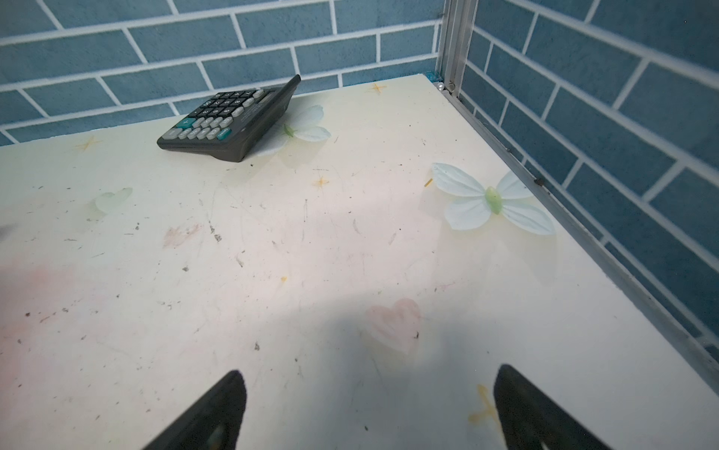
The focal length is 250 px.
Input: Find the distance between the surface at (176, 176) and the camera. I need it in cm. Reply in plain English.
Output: I'd say 27.9 centimeters.
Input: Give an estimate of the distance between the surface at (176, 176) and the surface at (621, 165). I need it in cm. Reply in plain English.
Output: About 44.0 centimeters apart.
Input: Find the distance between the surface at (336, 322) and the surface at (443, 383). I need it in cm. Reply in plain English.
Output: Just about 7.1 centimeters.
